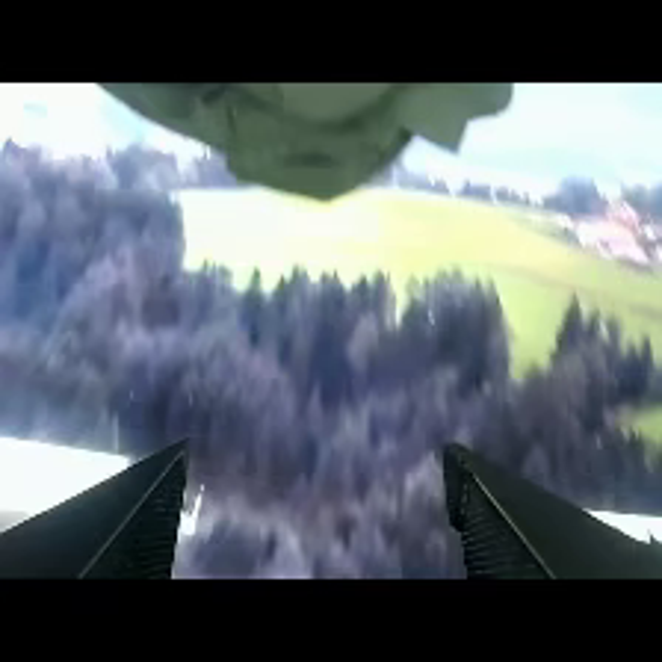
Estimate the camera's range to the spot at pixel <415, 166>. 38.9 cm
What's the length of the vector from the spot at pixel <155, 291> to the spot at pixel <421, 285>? 14.3 cm
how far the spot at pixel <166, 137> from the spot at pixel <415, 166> 13.4 cm
